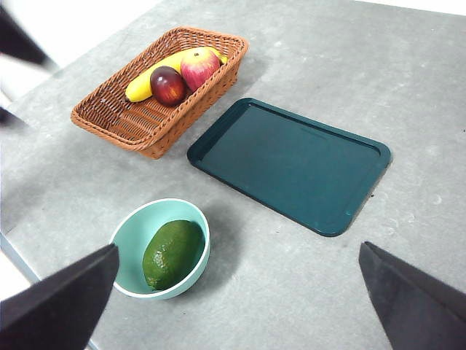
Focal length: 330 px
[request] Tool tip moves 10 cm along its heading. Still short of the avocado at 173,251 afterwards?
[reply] yes
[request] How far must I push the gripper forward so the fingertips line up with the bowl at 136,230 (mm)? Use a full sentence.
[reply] To be level with the bowl at 136,230, the gripper must still advance 250 mm.
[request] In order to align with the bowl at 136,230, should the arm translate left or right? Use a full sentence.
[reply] To center on the bowl at 136,230, the arm must translate left.
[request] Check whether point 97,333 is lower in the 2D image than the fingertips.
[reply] Yes.
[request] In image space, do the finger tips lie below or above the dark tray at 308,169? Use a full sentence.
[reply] In the photo, the finger tips are below the dark tray at 308,169.
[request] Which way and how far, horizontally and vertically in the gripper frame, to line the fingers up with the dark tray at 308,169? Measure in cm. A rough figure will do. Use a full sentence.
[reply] In gripper coordinates, pointing the fingers straight at the dark tray at 308,169 calls for a shift of 10 cm to the right and 9 cm down.
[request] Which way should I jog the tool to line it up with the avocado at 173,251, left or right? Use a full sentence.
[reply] From the hand's current position, the avocado at 173,251 is to the left.
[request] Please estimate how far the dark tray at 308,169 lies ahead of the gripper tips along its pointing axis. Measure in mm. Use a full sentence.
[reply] Along where the gripper points, the separation between its tips and the dark tray at 308,169 is 322 mm.
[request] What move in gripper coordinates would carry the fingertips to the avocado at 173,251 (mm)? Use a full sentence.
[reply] The TCP reaches the avocado at 173,251 after a tool-frame translation of 73 mm to the left, 141 mm down and 205 mm forward.
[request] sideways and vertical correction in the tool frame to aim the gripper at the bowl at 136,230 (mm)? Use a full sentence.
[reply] The sideways and vertical offset from the gripper's axis to the bowl at 136,230 is 127 mm to the left and 140 mm down.
